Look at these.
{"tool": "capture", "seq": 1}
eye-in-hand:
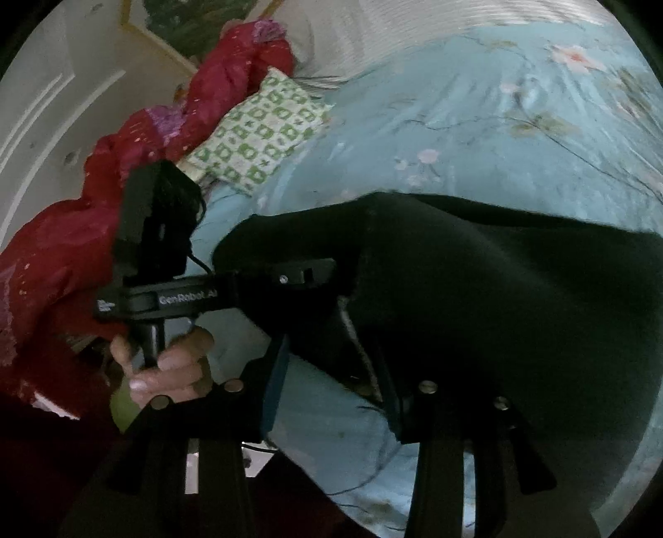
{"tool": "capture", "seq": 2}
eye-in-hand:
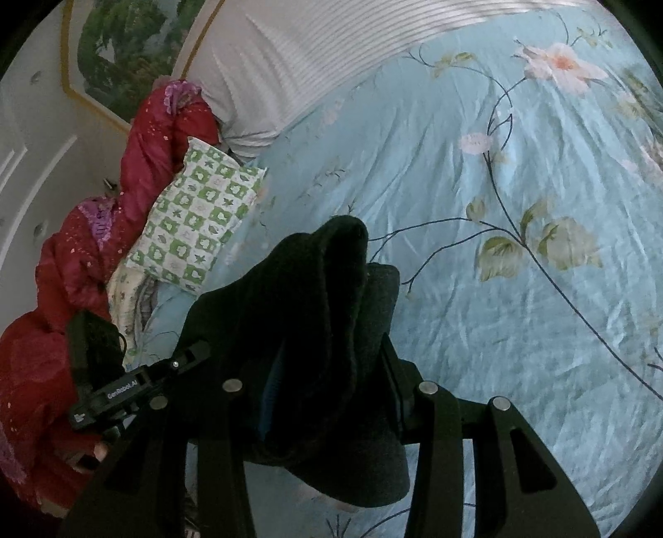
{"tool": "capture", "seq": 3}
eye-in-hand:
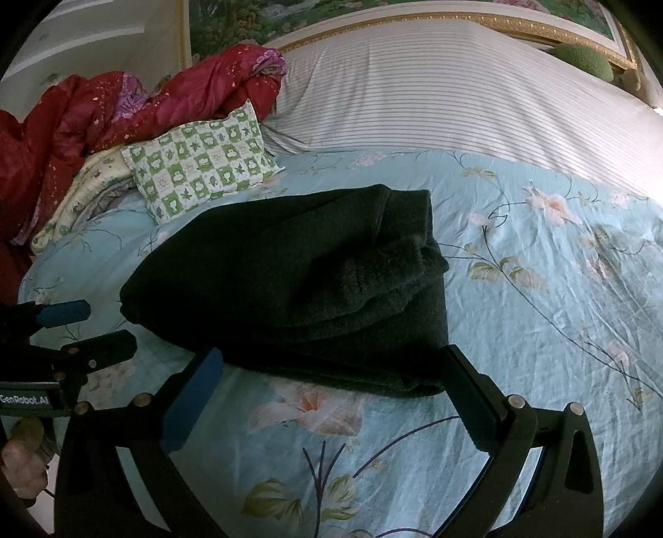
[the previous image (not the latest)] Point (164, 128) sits 437 mm from the camera.
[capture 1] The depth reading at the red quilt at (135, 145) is 433 mm.
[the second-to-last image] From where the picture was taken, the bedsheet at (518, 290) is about 115 mm away.
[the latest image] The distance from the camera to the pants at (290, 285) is 137 mm.
